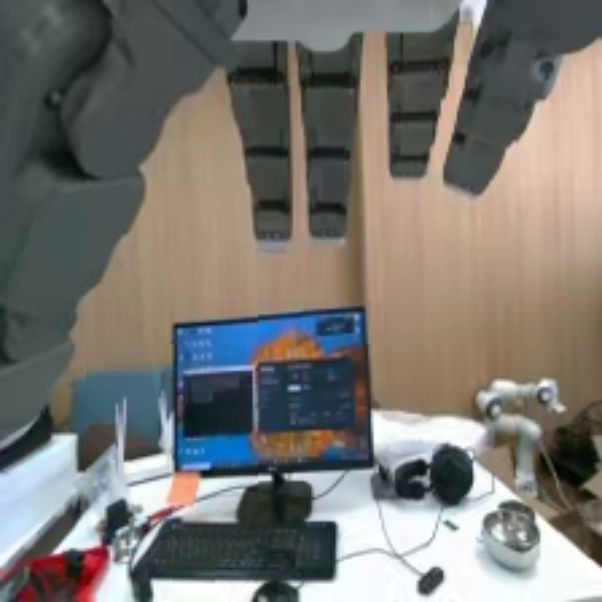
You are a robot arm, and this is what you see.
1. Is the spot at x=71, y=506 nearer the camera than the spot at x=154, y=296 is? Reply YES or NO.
YES
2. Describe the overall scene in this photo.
A white table holds a computer screen, a black keyboard, a mouse, headphones and a shiny metal container, with a red item at the lower left. Dark grey robotic fingers hang down from the top of the view, and a large grey part fills the left side. Behind the table is a light wood-grain wall, with a small white robot arm at the right.
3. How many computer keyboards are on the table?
There is one keyboard on the table.
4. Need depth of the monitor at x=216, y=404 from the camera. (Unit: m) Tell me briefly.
The range from the camera to the monitor at x=216, y=404 is 1.0 m.
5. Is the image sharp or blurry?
Somewhat blurry and low-resolution
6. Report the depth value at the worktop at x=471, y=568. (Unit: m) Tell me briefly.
The worktop at x=471, y=568 is at a depth of 0.7 m.
